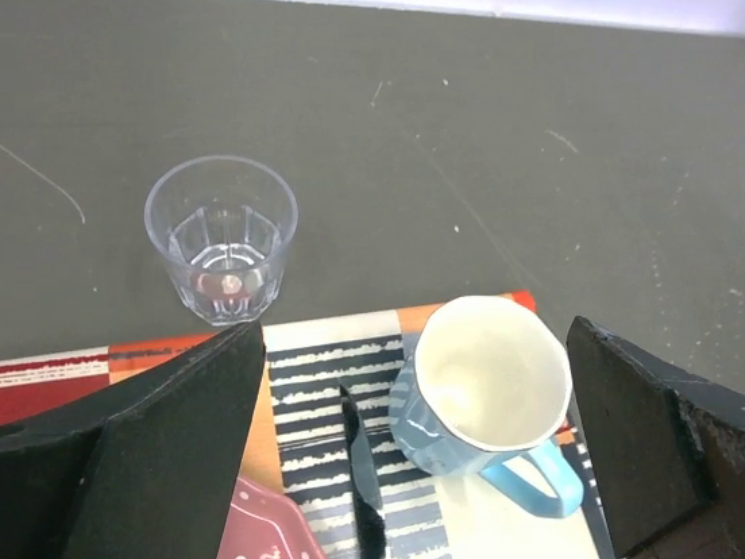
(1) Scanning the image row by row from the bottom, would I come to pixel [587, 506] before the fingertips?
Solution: Yes.
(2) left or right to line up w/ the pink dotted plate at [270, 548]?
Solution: It's left for the pink dotted plate at [270, 548].
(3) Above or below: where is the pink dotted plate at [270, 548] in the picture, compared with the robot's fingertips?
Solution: The pink dotted plate at [270, 548] appears below the robot's fingertips in the picture.
